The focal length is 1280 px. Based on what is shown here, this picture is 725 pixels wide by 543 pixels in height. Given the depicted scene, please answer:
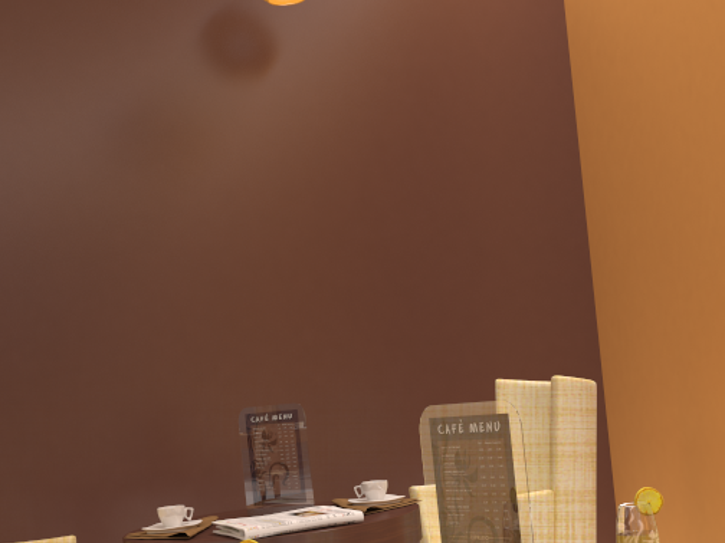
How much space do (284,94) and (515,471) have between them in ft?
12.2

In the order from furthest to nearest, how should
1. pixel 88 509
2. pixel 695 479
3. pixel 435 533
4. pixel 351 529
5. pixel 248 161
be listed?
pixel 248 161, pixel 88 509, pixel 695 479, pixel 351 529, pixel 435 533

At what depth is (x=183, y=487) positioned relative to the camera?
5.09m

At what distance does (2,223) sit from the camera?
5.00 metres

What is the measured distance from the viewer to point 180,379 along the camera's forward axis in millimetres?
5132

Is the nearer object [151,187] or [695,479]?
[695,479]

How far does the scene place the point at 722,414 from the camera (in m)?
4.40

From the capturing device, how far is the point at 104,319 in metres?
5.07

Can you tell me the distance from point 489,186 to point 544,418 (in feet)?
4.74

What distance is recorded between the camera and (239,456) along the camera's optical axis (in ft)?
16.9

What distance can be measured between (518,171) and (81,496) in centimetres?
228

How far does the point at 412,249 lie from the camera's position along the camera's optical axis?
5.41 meters

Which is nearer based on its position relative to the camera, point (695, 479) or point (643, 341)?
point (695, 479)

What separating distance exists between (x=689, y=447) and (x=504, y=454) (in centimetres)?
303

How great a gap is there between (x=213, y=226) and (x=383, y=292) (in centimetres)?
76

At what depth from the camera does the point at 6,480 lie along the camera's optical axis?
16.0ft

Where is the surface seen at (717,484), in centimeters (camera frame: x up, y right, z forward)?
(-76, 126, 448)

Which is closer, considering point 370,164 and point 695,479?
point 695,479

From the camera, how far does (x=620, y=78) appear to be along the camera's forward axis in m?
5.09

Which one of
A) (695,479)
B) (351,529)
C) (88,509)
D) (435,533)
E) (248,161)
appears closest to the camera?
(435,533)

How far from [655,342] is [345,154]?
4.92ft

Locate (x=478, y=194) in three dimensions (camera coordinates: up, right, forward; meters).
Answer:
(0.33, 0.50, 5.49)

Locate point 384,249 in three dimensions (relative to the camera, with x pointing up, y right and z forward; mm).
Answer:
(92, 94, 5385)
